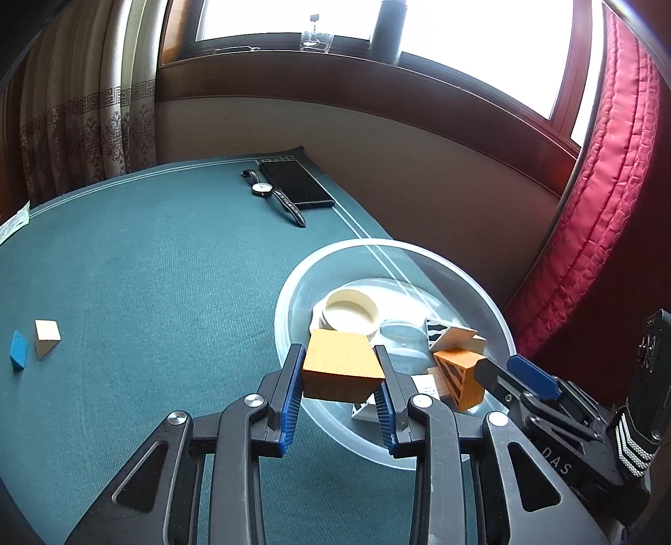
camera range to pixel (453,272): 0.269 m
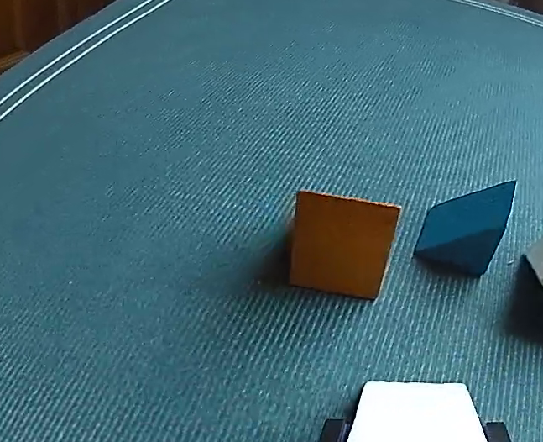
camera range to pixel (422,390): 0.120 m
